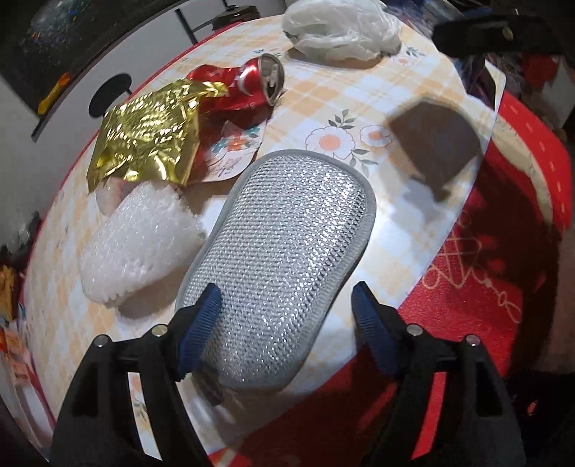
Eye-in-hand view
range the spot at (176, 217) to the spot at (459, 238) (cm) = 18.6
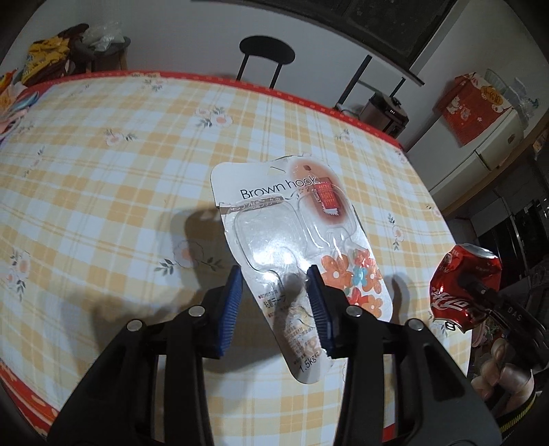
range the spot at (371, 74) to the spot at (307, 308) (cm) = 150.0
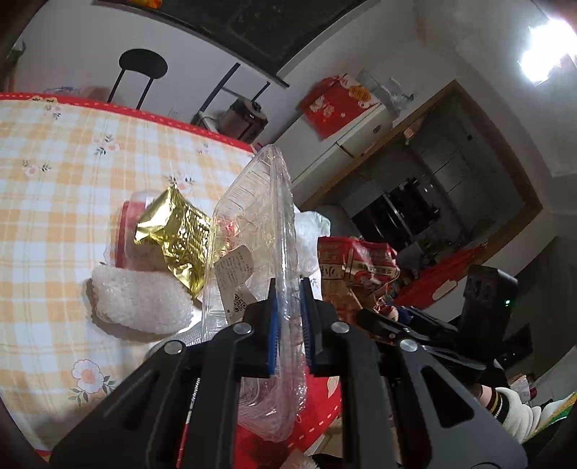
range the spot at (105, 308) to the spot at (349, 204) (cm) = 366.8
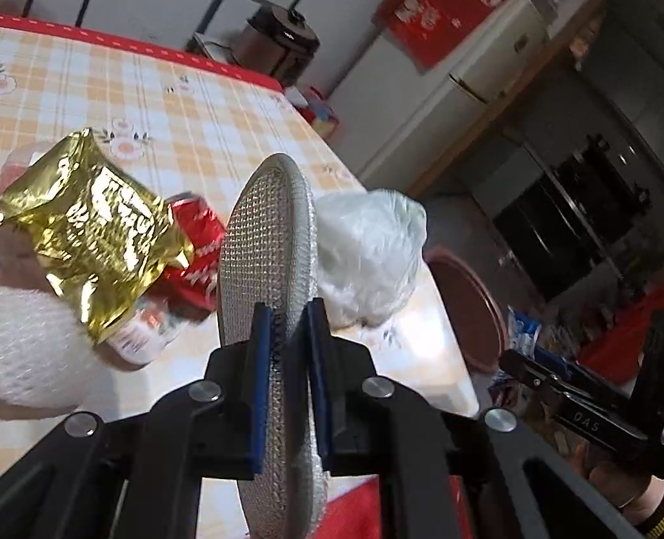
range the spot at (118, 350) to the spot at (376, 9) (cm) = 199.2
